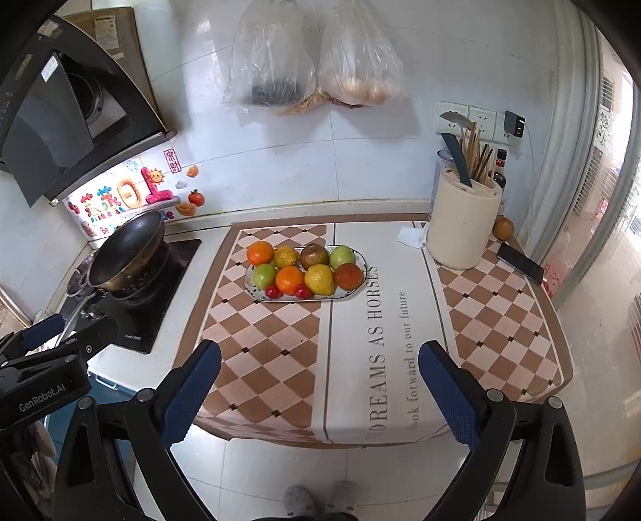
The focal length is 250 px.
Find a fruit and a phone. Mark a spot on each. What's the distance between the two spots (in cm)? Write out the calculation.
Fruit: at (319, 277), depth ≈ 49.0 cm
Phone: at (506, 252), depth ≈ 53.8 cm
Difference across the image ≈ 51.9 cm
Depth difference = 53.8 - 49.0 = 4.8 cm
Straight-line distance = sqrt(difference across the image^2 + depth difference^2) = sqrt(51.9^2 + 4.8^2) = 52.1 cm
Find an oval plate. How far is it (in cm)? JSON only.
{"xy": [259, 295], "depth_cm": 53.2}
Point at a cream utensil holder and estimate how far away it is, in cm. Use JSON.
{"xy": [464, 214], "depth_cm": 43.2}
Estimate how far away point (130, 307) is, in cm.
57.1
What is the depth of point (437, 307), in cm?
47.6
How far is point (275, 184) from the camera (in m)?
0.669
